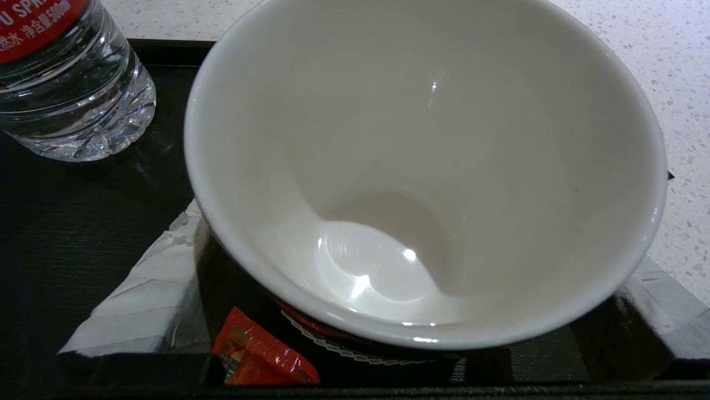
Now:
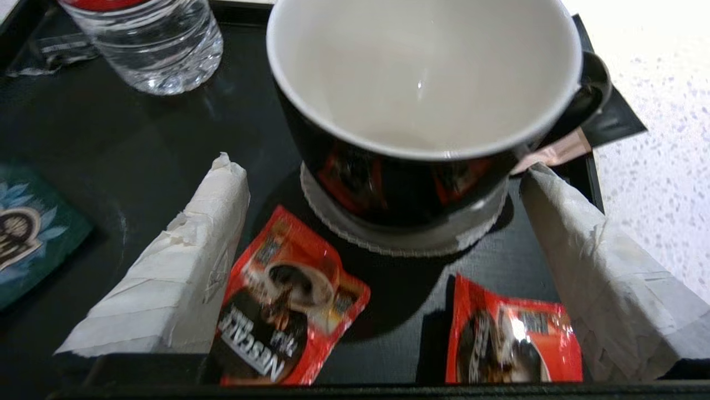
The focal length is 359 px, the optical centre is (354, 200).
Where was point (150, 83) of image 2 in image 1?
[62, 151]
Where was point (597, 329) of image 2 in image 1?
on the gripper
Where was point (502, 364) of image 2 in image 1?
out of view
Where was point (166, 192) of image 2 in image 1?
[87, 292]
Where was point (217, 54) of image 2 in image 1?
[150, 104]
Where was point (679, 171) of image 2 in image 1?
[699, 215]
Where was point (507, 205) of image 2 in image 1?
hidden
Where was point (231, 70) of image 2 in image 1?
[167, 124]
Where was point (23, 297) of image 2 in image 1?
out of view
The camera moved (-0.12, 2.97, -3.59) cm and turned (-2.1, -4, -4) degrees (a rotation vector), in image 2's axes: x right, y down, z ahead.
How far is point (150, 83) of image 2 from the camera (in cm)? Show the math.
In image 1: (62, 151)
Lens distortion: small
Without the rotation = (62, 151) rotated by (2.1, 4, 4) degrees = (104, 122)
Parallax in x = 104 - 150 = -46 px
Pixels from centre = 104 - 354 = -250 px
Depth = (focal length × move right - pixels from centre × move ahead) / parallax = (359 × (-0.12) - (-250) × (-3.59)) / (-46) = (-43.08 - 897.5) / (-46) = -940.58 / (-46) = 20.4 cm
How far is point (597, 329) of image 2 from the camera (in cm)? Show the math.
In image 1: it moves with the camera, so can't triangulate
Depth by eye ≈ 8.0 cm
